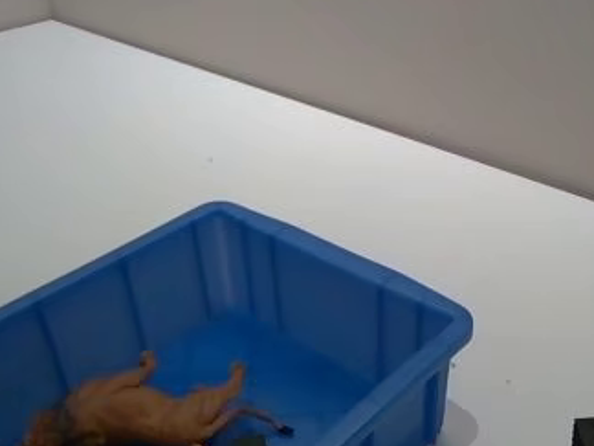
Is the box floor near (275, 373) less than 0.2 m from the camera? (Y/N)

N

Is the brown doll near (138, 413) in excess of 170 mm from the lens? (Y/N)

Y

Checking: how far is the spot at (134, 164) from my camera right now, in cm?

63.5 cm

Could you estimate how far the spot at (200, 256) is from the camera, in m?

0.422 m

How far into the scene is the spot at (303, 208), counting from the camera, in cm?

55.9 cm

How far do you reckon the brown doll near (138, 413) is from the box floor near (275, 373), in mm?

86 mm

